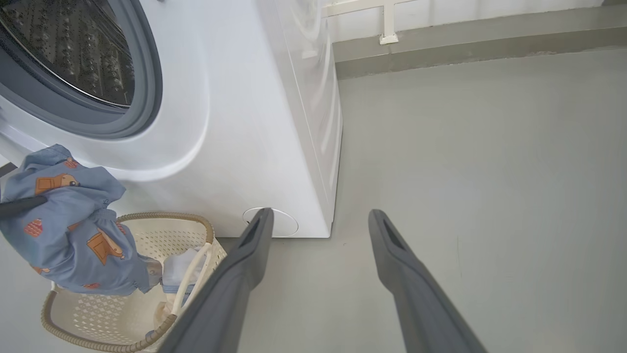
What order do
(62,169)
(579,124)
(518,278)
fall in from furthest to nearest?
(579,124), (518,278), (62,169)

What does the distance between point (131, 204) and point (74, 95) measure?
0.714 ft

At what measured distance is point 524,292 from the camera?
1.180 ft

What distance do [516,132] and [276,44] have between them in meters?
0.639

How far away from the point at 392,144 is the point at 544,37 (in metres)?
0.701

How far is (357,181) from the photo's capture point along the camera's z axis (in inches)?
23.27

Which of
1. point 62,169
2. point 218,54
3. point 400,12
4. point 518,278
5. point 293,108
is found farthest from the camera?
point 400,12

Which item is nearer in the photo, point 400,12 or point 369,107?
point 369,107

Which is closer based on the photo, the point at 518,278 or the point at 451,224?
the point at 518,278

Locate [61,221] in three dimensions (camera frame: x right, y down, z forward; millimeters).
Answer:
(-311, 55, 279)

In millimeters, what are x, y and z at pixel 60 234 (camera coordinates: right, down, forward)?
(-307, 69, 273)

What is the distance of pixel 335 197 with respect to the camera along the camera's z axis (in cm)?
56.8

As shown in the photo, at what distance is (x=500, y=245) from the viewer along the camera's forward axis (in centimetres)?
41.6

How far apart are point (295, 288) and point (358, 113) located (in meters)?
0.566

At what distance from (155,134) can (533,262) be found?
0.638m

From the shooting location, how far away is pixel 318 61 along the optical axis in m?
0.404

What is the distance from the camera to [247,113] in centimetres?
28.1

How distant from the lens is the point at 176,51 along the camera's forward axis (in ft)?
0.838

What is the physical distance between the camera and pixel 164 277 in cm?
43.8

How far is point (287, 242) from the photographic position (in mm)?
518

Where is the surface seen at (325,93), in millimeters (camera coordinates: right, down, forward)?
(21, -159, 458)

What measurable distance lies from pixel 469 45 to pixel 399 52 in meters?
0.237

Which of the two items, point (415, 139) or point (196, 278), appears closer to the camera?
point (196, 278)
